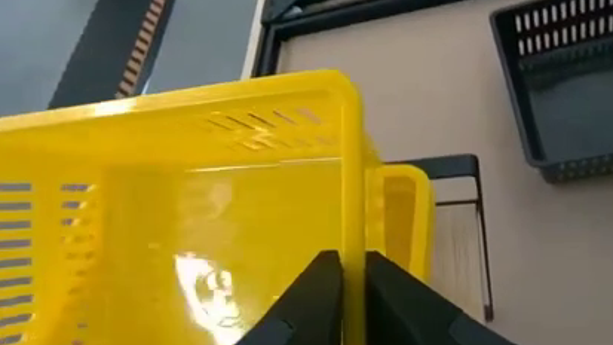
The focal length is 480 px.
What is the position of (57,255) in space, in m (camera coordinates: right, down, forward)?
(-0.090, 0.030, 0.171)

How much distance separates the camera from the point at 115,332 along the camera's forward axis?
181 millimetres

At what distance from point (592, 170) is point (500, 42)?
0.416 feet

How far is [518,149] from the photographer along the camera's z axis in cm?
39.7

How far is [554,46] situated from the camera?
427 millimetres

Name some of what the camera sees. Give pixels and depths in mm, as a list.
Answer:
- held yellow basket [147,234]: 182 mm

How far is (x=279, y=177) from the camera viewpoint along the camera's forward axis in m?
0.169

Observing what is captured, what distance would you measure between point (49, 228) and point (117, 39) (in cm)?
245.8

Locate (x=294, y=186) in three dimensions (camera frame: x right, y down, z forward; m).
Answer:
(-0.004, 0.005, 0.166)

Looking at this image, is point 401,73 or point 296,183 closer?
point 296,183

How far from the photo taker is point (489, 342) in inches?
2.52

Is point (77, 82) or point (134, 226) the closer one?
point (134, 226)

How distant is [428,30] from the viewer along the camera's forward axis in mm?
507

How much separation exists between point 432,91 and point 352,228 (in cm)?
39.1

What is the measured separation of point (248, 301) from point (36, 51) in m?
2.927

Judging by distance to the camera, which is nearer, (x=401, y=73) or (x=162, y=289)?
(x=162, y=289)

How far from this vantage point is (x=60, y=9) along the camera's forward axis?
2.779 metres

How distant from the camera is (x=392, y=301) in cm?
7.8
